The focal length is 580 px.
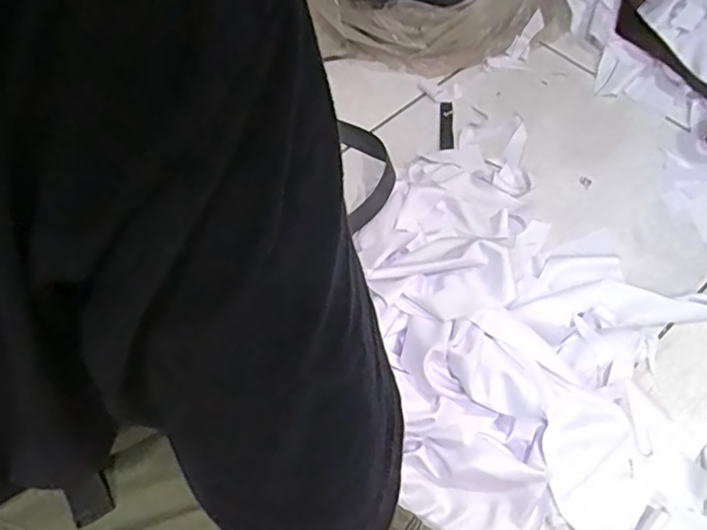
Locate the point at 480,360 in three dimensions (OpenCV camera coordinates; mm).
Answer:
(113, 85, 520)

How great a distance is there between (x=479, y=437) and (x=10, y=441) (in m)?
0.368

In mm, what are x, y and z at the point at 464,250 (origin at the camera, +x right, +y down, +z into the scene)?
(107, -14, 564)

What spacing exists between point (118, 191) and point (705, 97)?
774 millimetres

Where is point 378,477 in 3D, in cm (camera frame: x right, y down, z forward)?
(1.1, 9.3, 25.5)

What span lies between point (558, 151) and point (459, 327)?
1.034ft

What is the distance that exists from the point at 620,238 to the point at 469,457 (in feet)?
0.990

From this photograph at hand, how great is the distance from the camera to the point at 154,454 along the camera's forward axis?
407 millimetres

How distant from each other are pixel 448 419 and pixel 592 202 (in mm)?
318

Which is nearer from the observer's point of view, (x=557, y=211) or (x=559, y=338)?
(x=559, y=338)

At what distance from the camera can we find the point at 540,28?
794 mm

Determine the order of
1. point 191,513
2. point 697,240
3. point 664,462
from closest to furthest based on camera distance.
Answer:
1. point 191,513
2. point 664,462
3. point 697,240

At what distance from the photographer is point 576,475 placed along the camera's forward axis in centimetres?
50.4

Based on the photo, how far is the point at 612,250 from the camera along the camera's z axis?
622mm

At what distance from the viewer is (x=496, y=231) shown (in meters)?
0.648

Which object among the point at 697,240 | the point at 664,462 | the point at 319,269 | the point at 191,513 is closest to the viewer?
the point at 319,269

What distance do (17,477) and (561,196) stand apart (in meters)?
0.583

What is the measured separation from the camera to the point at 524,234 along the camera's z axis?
2.117ft

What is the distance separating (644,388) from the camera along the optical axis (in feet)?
1.783

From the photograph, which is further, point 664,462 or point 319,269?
point 664,462

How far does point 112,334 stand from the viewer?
0.588 ft

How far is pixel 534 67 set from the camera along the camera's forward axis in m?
0.786
